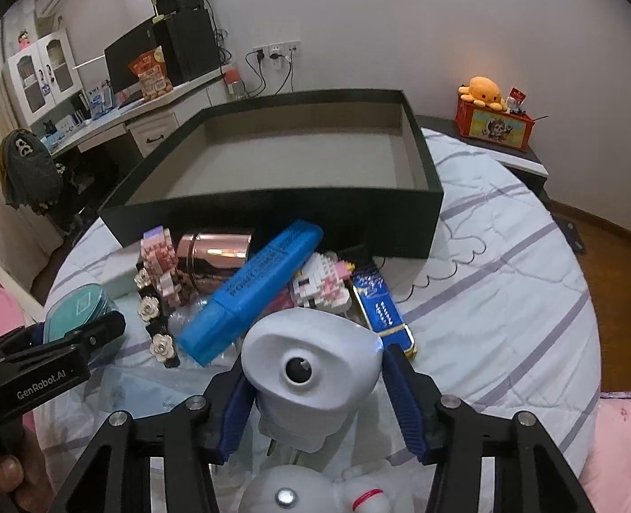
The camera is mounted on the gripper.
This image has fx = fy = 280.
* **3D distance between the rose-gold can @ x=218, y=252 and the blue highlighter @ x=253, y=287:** 40 millimetres
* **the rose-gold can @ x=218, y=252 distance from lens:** 157 millimetres
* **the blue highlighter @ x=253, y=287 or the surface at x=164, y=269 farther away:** The surface at x=164, y=269
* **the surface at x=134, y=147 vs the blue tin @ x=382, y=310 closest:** The blue tin @ x=382, y=310
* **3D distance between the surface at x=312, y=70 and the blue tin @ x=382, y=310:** 1353 millimetres
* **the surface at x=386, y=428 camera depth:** 113 millimetres
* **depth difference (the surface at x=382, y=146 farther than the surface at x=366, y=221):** 128 millimetres
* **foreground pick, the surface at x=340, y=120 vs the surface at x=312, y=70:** The surface at x=340, y=120
